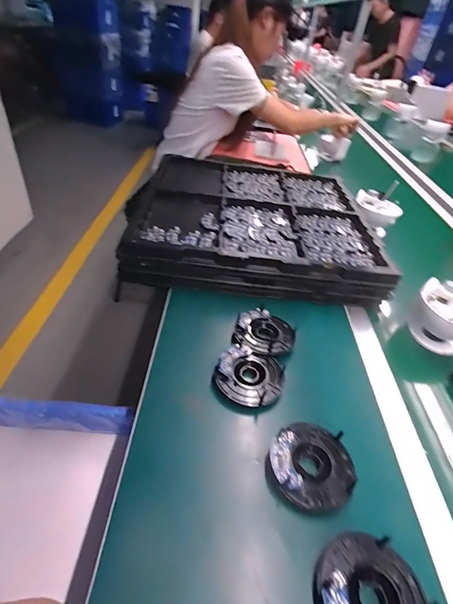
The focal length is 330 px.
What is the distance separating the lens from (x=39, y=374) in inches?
60.10

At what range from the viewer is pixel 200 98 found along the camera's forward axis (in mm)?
1117

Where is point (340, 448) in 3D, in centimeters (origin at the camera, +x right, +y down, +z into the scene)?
(14.5, 18.6, 42.5)

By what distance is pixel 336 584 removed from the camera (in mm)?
310

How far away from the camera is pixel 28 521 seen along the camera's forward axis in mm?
544

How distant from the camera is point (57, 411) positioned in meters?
0.626

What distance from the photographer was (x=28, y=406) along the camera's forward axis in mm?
622

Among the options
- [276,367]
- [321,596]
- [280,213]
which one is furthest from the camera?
[280,213]

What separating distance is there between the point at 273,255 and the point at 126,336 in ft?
3.911

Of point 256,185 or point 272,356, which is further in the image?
point 256,185

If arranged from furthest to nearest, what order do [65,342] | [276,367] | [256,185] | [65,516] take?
[65,342], [256,185], [65,516], [276,367]

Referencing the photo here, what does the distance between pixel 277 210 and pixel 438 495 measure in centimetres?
60.5

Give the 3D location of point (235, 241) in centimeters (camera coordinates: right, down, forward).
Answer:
(1.7, -12.1, 66.7)

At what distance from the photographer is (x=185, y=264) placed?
0.623 metres

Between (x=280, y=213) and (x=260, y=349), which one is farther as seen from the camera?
(x=280, y=213)

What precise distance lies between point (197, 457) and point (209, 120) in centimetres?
110.3

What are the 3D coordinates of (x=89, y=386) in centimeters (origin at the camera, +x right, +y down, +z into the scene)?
(-65.4, 40.6, 159.7)

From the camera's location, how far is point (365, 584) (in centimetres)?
32.2

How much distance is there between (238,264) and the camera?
24.36 inches

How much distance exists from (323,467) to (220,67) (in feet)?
3.746

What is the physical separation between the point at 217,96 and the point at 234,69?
0.093m

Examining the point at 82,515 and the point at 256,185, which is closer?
the point at 82,515

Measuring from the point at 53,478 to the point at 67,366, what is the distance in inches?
42.84
